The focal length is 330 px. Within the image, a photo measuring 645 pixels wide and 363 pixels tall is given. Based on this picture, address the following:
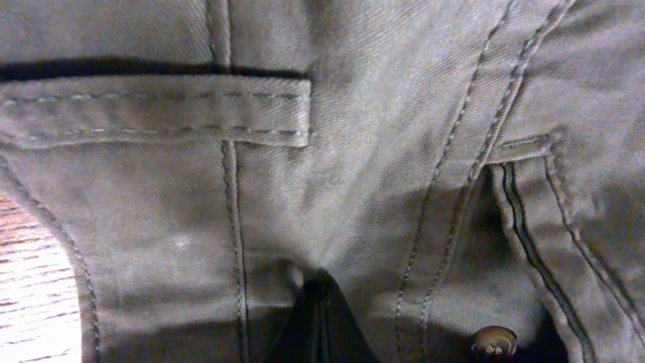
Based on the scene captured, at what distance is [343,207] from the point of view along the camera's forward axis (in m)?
0.102

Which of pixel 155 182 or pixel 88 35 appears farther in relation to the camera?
pixel 155 182

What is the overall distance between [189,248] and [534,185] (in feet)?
0.389

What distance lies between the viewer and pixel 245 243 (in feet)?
0.329

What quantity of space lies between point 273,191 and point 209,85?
1.28 inches

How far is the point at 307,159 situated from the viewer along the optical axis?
9.0 cm

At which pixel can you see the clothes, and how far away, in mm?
[333,151], 90 mm

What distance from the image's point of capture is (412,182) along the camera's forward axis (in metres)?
0.108

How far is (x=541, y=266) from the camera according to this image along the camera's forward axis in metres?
0.118

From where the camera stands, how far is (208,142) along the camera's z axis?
0.085m

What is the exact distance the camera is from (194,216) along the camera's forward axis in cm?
9.5

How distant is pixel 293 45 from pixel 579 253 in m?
0.129

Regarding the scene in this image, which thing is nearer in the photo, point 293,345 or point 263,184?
point 293,345

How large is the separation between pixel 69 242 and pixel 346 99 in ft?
0.283

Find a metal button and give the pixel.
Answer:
(492, 341)

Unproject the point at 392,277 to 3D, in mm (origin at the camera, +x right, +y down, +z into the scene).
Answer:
(25, 35, 119)

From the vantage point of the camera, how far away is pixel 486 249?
0.400ft

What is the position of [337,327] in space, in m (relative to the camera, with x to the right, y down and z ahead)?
(0.003, 0.029, 0.066)

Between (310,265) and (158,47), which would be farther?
(310,265)
